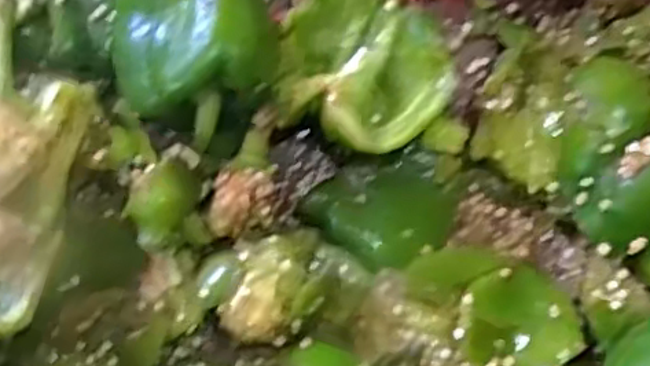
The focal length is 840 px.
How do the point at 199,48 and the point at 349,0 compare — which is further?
the point at 349,0

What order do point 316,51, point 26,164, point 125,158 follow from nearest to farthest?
point 26,164 < point 125,158 < point 316,51

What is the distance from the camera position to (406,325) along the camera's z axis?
372mm

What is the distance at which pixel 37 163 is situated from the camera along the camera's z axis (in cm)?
32.2

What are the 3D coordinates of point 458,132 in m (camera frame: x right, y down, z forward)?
(0.061, -0.023, 0.394)

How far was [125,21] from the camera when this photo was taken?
0.362 meters

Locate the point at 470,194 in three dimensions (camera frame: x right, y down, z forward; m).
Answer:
(0.068, 0.005, 0.403)

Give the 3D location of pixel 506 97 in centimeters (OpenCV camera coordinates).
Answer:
(8.3, -4.0, 39.1)

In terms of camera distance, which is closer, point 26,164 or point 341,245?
point 26,164

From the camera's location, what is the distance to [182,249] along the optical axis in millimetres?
365

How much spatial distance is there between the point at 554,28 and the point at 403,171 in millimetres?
105

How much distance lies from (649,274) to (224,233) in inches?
7.44

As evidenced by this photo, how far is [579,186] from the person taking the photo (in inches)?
15.18

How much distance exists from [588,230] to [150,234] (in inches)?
7.59

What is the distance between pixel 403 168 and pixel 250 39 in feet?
0.326

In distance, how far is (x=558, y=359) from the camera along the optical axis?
37.5cm

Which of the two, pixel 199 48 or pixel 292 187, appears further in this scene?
pixel 292 187

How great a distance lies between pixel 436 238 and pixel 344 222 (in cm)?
4.4

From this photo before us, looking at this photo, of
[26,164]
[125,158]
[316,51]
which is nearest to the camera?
[26,164]

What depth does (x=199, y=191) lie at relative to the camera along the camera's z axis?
14.41 inches

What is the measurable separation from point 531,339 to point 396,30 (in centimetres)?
14.4

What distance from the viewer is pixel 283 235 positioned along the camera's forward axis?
1.206 ft

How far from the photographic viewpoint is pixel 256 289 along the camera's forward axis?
13.50 inches
